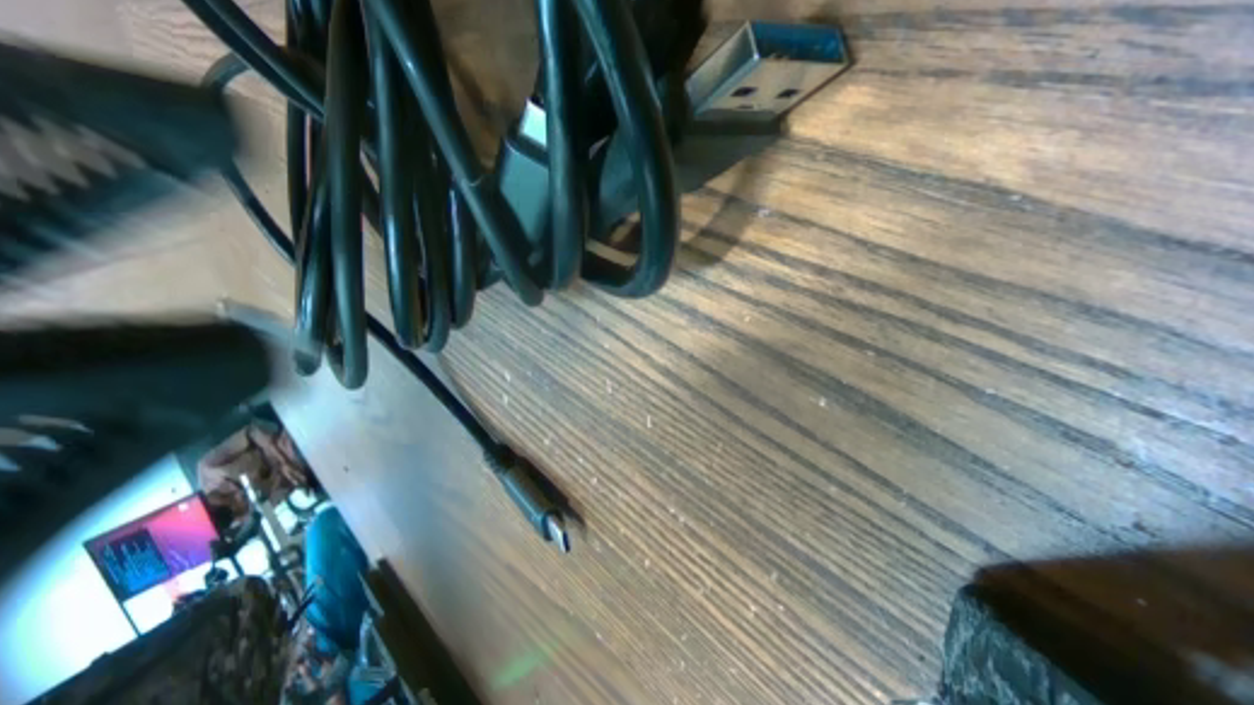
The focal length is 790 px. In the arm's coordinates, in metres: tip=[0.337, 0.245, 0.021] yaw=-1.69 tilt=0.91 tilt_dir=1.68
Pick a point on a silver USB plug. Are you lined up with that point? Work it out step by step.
Silver USB plug: at (776, 61)
Spot straight below the gripper: (816, 492)
Offset right in the image: about -0.007 m
Offset up in the image: about 0.061 m
Image right, in the arm's axes = (cos(yaw), sin(yaw)) = (cos(-1.69), sin(-1.69)) = (-0.119, -0.993)
Image up, in the arm's axes = (-sin(yaw), cos(yaw)) = (0.993, -0.119)
Move = offset right * image right + offset up * image up = -0.007 * (-0.119, -0.993) + 0.061 * (0.993, -0.119) = (0.061, 0.000) m
New position = tip + move = (0.337, 0.245) + (0.061, 0.000) = (0.398, 0.245) m
Length of the move = sqrt(0.061^2 + 0.000^2) = 0.061 m
Lined up (within 0.02 m)? 0.061 >= 0.02, so no
